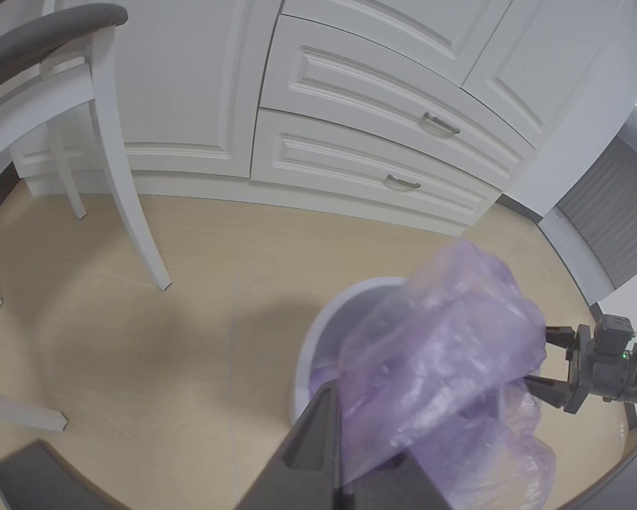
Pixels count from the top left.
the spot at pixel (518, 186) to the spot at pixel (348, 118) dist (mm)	1628
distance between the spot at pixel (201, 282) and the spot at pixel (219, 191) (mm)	264
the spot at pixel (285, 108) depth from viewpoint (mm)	410
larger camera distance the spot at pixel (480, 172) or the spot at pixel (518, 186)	spot at pixel (518, 186)
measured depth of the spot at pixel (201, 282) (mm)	424
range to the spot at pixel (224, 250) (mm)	489
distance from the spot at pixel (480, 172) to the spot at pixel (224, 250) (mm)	736
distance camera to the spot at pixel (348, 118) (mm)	434
